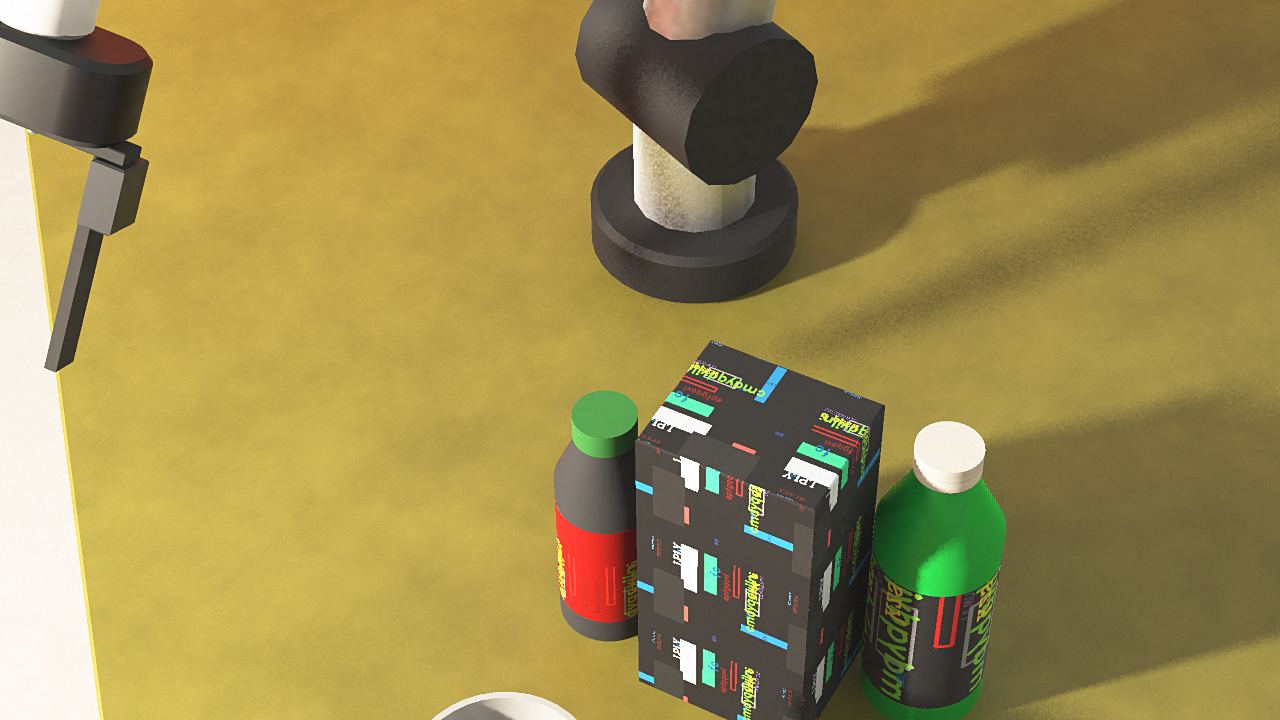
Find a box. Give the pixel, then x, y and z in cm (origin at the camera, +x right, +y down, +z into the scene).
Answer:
[754,537], at (4.9, 7.6, 97.4)

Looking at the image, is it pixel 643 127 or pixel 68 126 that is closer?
pixel 68 126

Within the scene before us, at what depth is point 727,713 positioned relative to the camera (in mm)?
1071

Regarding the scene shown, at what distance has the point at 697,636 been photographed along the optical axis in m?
1.042

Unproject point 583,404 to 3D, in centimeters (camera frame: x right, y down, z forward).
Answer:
(-2.6, 2.0, 103.5)

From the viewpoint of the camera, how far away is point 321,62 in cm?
143.4

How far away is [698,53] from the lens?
117.4 cm

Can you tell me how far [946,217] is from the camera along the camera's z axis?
1.325 meters

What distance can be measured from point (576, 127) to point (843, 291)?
21.1 cm

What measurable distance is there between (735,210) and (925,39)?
25.0cm

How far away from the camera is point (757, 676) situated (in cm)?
103.9

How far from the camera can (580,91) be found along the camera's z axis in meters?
1.411

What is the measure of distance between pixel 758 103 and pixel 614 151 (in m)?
0.188

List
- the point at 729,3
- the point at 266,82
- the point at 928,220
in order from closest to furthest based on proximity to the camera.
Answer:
the point at 729,3 → the point at 928,220 → the point at 266,82

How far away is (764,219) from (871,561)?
29.8cm

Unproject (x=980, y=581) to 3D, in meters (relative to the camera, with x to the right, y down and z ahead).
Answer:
(0.149, 0.097, 1.003)

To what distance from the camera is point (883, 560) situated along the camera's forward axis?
1.009 m

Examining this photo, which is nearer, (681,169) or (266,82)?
(681,169)
